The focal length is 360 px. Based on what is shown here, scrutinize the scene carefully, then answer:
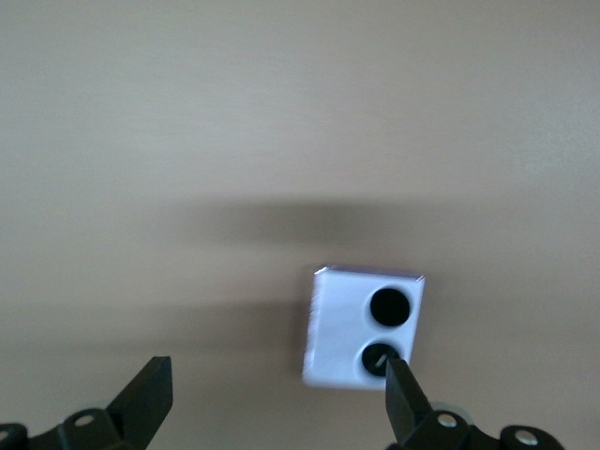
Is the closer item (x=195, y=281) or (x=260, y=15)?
(x=260, y=15)

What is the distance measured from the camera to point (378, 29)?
23.1cm

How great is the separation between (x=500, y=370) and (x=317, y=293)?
16.3cm

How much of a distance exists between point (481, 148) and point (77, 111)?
0.879 feet

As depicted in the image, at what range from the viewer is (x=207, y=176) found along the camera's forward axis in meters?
0.241

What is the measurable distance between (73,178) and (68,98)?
0.050 meters

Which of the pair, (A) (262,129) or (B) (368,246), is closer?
(A) (262,129)

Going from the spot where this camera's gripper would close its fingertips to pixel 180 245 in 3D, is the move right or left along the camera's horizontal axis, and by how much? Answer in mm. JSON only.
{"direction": "left", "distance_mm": 73}

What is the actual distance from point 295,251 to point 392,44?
151 millimetres

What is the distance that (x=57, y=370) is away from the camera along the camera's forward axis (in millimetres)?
258

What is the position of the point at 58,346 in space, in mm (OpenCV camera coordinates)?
(-173, 83, 254)

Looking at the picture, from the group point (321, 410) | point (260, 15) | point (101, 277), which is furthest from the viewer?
point (321, 410)

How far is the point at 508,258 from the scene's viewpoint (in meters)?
0.268

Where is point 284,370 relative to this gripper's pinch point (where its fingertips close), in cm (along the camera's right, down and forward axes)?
(-0.3, 4.4, 10.7)

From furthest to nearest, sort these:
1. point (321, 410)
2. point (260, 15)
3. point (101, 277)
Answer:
point (321, 410)
point (101, 277)
point (260, 15)

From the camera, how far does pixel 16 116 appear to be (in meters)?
0.225

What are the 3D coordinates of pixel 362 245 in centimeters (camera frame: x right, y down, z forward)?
(4.2, 1.1, 25.7)

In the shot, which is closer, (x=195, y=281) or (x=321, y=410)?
(x=195, y=281)

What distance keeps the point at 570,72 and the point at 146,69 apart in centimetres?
28.1

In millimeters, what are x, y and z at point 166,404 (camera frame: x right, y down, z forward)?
(-55, 71, 145)

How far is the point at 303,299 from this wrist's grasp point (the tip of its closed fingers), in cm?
9.9

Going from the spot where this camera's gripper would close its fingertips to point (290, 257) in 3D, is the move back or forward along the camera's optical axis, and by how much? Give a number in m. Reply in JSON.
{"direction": "forward", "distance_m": 0.091}

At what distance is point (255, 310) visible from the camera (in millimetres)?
261

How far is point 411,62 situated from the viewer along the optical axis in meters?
0.237

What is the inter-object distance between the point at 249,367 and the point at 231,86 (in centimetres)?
19.7

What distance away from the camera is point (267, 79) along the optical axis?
232mm

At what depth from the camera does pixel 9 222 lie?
23.7cm
